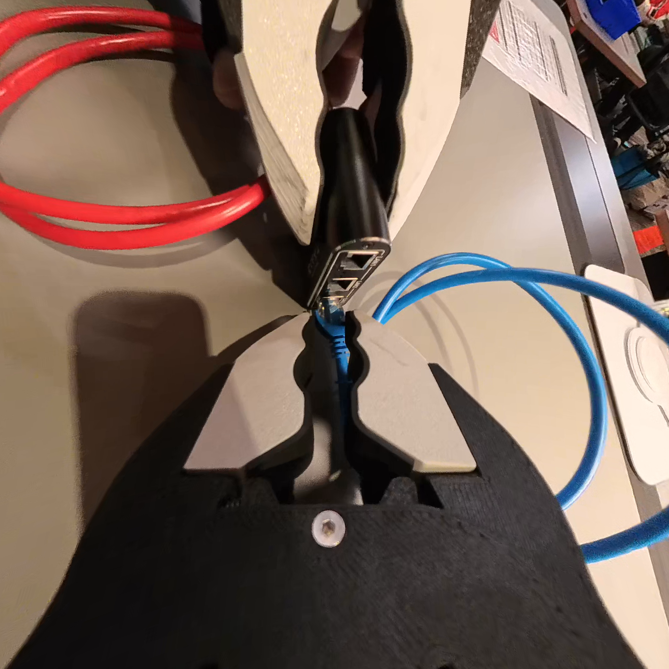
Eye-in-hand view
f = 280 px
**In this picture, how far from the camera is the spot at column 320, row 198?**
About 9.7 centimetres

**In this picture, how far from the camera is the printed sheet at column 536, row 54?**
About 39.6 centimetres

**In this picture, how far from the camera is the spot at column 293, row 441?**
About 6.9 centimetres

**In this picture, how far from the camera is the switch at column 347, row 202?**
About 9.2 centimetres

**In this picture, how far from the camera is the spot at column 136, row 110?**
About 14.2 centimetres

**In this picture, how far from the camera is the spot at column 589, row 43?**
About 157.4 centimetres

